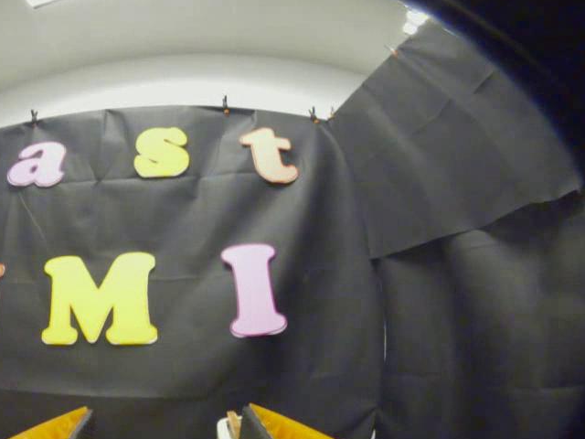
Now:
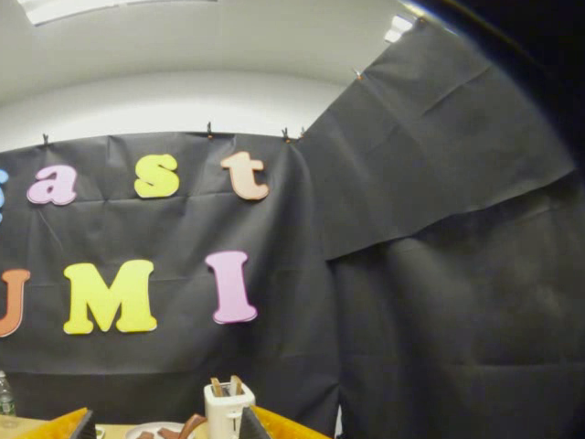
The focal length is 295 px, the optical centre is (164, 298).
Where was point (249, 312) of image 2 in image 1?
[277, 322]
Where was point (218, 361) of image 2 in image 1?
[235, 385]
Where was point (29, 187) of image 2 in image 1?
[11, 168]
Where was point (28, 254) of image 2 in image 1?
[5, 245]
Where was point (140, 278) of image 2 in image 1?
[138, 276]
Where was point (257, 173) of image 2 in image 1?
[283, 153]
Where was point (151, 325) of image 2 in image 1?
[150, 336]
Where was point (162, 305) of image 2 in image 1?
[165, 310]
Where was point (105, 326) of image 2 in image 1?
[92, 336]
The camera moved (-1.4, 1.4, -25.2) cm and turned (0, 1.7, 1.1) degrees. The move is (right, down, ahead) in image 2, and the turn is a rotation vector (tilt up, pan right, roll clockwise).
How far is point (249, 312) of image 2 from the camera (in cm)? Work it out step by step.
Same point in image 1: (277, 322)
Lens distortion: too large to triangulate
Estimated depth: about 108.3 cm
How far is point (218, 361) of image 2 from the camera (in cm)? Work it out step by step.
Same point in image 1: (235, 385)
Lens distortion: too large to triangulate
Estimated depth: about 107.8 cm
